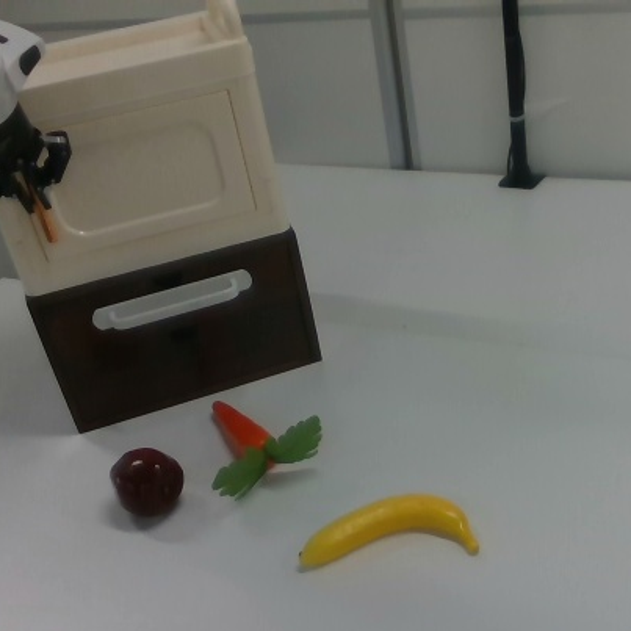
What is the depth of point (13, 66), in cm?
93.3
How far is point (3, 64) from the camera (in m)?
0.92
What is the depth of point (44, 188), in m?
1.09
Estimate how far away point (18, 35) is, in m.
0.95
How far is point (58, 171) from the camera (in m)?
1.07
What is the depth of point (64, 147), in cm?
104.1
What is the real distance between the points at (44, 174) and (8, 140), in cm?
10.5
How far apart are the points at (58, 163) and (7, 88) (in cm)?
13.6
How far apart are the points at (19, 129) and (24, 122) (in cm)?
1.2
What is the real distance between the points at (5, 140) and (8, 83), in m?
0.06
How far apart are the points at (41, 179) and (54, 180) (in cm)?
1.3
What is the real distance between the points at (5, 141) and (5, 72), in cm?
7.5
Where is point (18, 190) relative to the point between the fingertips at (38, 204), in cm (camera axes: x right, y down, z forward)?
-0.5, -0.8, -4.6
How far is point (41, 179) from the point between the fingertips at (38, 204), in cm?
5.7
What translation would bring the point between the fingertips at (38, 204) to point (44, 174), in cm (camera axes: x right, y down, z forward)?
2.5, -2.5, -4.6
